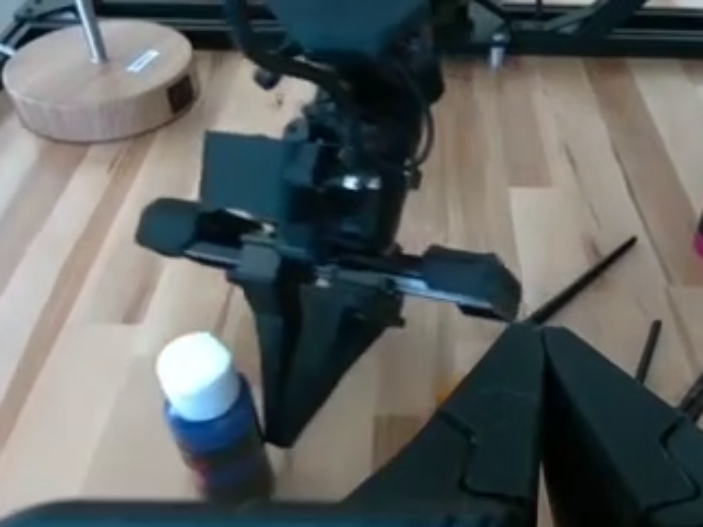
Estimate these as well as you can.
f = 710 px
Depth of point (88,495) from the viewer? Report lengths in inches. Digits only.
13.9

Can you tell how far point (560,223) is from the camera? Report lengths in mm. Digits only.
467

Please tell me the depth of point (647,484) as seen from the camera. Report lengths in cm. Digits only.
5.9

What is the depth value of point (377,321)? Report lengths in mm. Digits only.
332

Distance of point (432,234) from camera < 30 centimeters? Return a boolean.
False

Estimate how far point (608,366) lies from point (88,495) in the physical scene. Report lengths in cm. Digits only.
32.1

